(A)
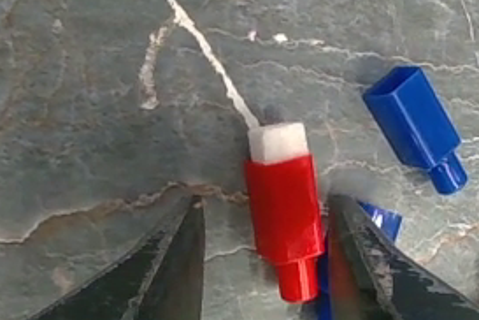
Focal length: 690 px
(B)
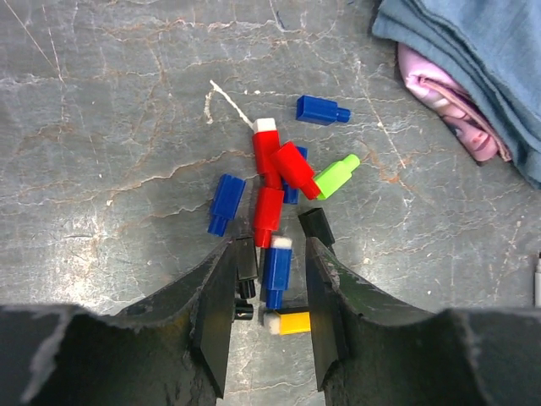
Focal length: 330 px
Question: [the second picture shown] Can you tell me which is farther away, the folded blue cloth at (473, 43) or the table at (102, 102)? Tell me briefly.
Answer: It's the folded blue cloth.

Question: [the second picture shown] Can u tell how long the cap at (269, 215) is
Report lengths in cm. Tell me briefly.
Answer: around 3.3 cm

